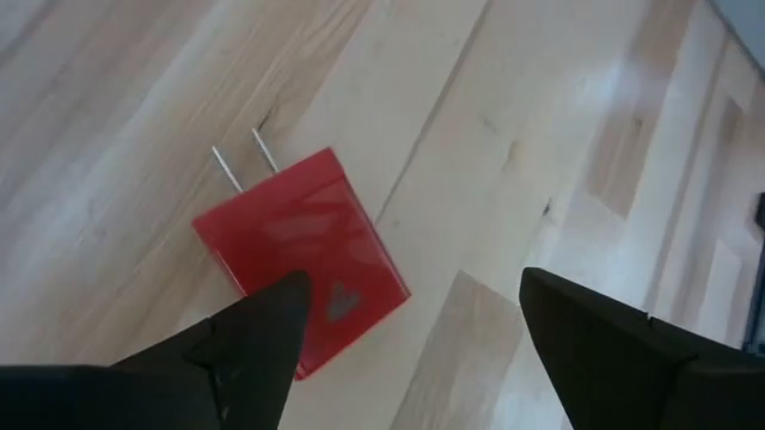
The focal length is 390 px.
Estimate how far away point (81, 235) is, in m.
0.115
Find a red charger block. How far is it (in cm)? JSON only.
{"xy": [293, 226], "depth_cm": 11.5}
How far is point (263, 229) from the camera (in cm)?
11.1
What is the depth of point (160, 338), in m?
0.122
